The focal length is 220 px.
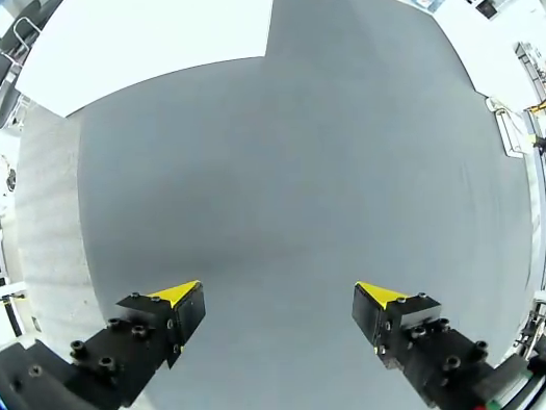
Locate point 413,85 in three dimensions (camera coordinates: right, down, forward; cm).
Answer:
(26.7, -23.1, 31.3)

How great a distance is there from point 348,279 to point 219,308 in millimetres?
175

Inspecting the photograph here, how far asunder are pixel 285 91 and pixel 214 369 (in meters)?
0.415

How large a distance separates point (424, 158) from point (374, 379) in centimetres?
39.4

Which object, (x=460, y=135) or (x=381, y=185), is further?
(x=460, y=135)

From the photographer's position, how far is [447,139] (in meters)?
0.312

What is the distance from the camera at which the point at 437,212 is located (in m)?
0.296

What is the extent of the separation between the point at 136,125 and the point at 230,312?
11.46 inches

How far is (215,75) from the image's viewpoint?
27.6 cm

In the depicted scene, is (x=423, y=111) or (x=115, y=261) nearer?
(x=115, y=261)

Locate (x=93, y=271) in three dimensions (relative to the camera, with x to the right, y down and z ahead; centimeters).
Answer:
(-27.2, 9.7, 23.8)

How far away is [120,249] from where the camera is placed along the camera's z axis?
0.806ft

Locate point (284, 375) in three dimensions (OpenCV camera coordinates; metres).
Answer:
(0.016, 0.250, 0.253)

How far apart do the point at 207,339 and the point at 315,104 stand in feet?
1.180

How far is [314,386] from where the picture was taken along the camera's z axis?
25.5cm

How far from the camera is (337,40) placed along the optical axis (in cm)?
30.4

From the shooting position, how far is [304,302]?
26.5 centimetres

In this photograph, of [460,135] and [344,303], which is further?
[460,135]

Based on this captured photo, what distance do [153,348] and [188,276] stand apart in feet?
0.689

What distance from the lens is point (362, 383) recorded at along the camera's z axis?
0.262 metres

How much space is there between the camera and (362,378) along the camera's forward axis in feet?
0.861
